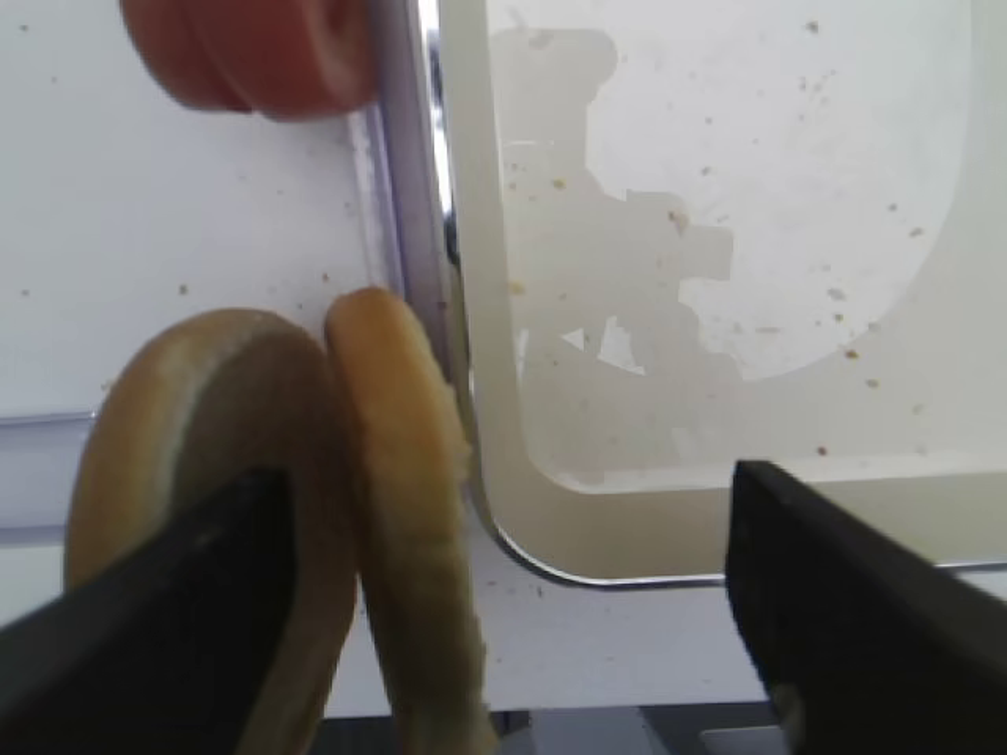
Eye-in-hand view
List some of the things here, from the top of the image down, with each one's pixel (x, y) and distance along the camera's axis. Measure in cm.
red tomato: [277, 58]; 10.9 cm
white tray: [128, 213]; 17.6 cm
white tray: [693, 239]; 17.2 cm
bread slice: [216, 397]; 11.3 cm
bread slice: [414, 452]; 11.4 cm

